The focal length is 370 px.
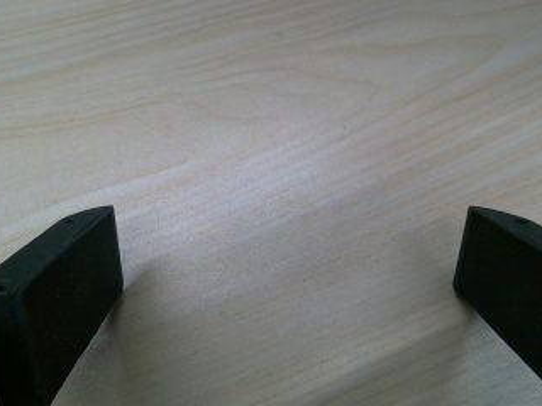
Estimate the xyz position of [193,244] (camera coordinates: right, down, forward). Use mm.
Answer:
(-28, 15, 134)

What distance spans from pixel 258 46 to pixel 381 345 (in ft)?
0.483

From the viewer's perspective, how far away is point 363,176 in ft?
0.490

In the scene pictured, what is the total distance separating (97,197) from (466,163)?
15.0 centimetres

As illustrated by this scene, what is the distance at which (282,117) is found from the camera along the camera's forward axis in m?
0.163

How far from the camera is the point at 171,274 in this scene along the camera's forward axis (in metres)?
0.128

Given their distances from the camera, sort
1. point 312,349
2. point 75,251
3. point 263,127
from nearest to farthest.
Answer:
point 75,251 → point 312,349 → point 263,127

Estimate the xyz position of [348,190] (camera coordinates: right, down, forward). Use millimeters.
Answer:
(30, -5, 146)

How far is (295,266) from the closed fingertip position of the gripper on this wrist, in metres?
0.023

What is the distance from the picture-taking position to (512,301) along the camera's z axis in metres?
0.086

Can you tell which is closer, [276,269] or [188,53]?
[276,269]

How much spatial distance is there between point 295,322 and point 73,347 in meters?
0.069

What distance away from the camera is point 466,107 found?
0.553 ft

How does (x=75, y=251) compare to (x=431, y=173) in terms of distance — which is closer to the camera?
(x=75, y=251)

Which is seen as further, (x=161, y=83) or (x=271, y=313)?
(x=161, y=83)

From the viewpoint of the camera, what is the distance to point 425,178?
15.0 cm

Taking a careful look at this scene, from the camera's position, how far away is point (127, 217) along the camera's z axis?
139 millimetres

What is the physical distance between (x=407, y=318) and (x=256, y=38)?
0.486 ft

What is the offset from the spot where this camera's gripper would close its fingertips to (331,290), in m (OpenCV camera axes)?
(0.016, 0.022, 0.013)

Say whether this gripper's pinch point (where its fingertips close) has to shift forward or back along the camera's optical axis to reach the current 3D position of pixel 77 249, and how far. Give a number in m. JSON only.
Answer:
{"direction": "back", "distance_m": 0.040}

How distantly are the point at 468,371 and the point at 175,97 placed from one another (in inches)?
6.10

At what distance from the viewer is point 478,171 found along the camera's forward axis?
152 millimetres

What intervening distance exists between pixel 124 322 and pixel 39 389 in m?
0.058

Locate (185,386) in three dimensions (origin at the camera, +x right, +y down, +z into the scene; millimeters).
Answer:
(-26, 56, 111)

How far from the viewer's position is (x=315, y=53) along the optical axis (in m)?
0.183

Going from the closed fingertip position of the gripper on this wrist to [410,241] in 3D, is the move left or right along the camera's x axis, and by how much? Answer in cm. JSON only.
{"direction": "right", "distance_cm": 4.6}

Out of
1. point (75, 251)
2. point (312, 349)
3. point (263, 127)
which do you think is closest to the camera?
point (75, 251)
